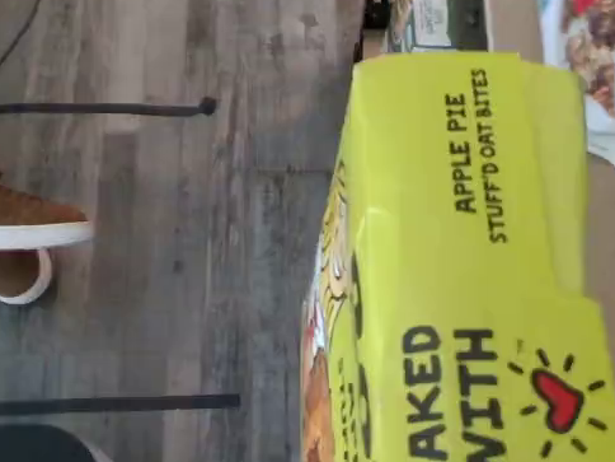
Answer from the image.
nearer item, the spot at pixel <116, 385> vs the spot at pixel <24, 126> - the spot at pixel <116, 385>
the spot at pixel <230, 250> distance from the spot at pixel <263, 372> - 19 centimetres
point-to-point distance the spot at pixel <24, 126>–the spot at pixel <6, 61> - 13 centimetres
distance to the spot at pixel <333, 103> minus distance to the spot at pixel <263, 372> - 18 centimetres
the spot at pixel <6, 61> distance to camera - 126 centimetres
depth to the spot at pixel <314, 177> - 119 centimetres
